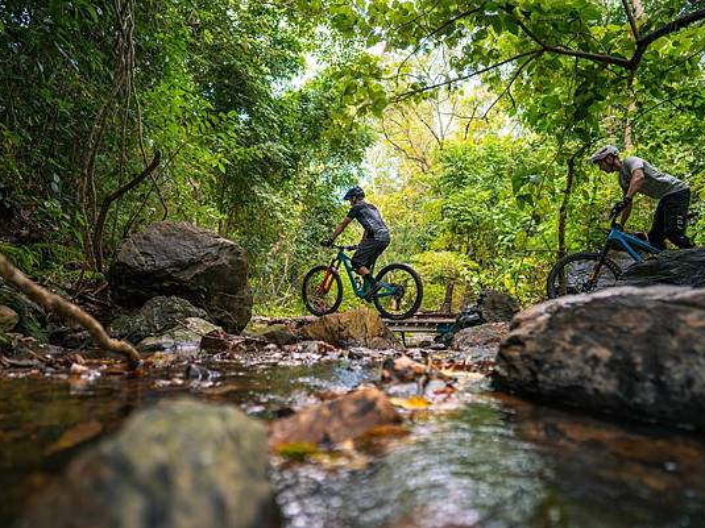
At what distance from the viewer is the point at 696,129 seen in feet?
19.0

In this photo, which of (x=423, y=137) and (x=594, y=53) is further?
(x=423, y=137)

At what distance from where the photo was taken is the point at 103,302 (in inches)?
235

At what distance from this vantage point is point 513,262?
10841mm

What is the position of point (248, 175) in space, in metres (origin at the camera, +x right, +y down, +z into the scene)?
(-3.02, -2.56, 13.76)

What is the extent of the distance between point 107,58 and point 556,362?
6214mm

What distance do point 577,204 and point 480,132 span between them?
13268 mm

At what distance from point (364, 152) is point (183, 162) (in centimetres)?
1090

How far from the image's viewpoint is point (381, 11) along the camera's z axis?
14.2 ft

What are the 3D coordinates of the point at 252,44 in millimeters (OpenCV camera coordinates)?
(-2680, -5881, 12693)

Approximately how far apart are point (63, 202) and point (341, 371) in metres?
4.91

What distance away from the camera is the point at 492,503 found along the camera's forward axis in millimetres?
1174

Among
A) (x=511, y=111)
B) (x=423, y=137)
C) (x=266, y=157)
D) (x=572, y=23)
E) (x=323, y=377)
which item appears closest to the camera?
(x=323, y=377)

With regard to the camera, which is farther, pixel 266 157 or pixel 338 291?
pixel 266 157

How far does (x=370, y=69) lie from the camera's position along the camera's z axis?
14.8 ft

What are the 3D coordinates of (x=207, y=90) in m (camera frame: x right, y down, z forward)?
(-3.92, -4.70, 12.82)

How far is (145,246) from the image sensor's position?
6.14m

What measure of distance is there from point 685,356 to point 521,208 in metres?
2.63

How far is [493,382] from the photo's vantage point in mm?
2737

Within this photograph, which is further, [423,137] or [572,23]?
[423,137]

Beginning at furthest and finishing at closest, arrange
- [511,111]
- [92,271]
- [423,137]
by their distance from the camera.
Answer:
1. [423,137]
2. [92,271]
3. [511,111]

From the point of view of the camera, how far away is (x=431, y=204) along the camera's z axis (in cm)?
1766

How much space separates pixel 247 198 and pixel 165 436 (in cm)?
1369
